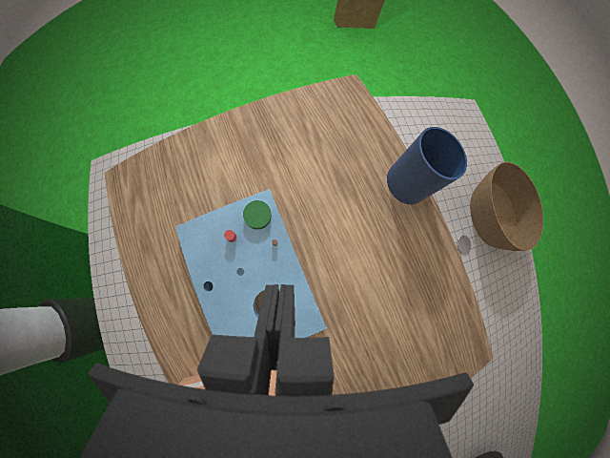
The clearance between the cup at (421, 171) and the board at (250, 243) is 134mm.
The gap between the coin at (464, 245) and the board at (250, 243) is 196mm.
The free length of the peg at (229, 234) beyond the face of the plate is 13mm.
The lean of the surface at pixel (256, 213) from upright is 90°.
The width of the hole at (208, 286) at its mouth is 10mm.
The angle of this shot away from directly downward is 12°.
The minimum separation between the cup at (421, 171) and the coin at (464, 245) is 72mm.
